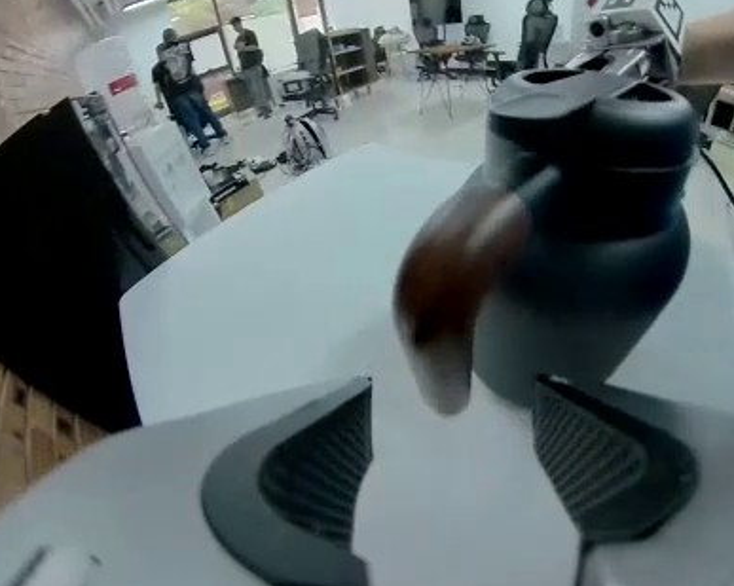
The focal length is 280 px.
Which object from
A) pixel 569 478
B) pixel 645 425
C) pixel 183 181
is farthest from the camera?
pixel 183 181

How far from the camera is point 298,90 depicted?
2.88 metres

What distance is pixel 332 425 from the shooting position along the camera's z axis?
0.257 feet

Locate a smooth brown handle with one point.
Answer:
[446, 283]

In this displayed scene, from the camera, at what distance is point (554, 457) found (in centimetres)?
7.6

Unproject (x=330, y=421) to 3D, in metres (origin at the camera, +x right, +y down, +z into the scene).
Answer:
(-0.010, 0.034, 0.077)

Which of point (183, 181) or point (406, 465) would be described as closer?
point (406, 465)

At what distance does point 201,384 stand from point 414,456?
231 mm

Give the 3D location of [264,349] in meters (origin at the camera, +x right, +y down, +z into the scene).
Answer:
(-0.110, 0.062, 0.319)

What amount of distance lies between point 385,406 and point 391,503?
7.6cm

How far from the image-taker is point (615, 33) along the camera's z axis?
13.5 cm

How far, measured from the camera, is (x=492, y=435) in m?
0.20

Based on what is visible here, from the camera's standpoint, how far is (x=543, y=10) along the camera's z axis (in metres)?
1.34

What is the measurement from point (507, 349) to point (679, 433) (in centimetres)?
12.0

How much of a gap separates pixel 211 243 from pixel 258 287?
0.581 feet

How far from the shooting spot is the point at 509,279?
0.379 ft

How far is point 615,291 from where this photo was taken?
3.70 inches

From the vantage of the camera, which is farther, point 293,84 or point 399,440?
point 293,84
